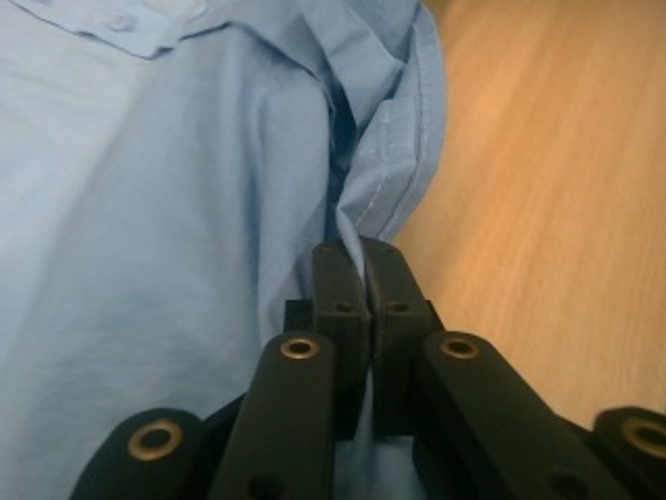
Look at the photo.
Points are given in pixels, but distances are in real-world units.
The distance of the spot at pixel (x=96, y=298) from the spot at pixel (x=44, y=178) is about 65 millimetres.
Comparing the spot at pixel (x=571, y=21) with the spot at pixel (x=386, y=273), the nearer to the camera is the spot at pixel (x=386, y=273).
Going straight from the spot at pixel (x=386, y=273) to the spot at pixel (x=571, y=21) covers 228 millimetres.
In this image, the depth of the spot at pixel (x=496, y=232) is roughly 179 millimetres.
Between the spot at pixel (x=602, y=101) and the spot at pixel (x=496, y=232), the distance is 94 millimetres.
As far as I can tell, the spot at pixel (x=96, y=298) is 152 millimetres from the camera.
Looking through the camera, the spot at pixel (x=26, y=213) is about 170 millimetres away.
